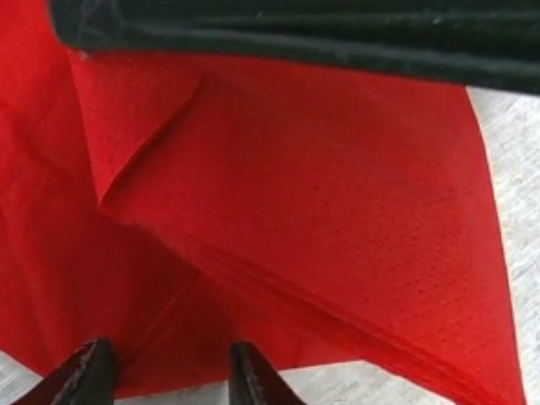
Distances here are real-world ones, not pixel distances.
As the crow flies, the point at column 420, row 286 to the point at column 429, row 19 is 6.5 centimetres.
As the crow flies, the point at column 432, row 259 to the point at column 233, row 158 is 4.5 centimetres.
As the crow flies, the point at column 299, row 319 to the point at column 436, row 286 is 2.7 centimetres.
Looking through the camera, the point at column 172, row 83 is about 11.2 centimetres away.
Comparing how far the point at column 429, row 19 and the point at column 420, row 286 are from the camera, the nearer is the point at column 429, row 19.
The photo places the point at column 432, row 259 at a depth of 14.2 centimetres.
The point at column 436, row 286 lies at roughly 14.1 centimetres from the camera.
